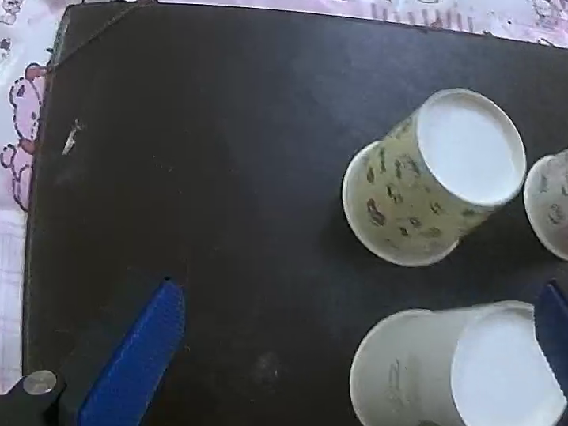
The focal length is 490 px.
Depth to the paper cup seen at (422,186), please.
19.4 cm.
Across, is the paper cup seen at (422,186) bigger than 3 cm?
Yes.
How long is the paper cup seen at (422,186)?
9.2 cm.
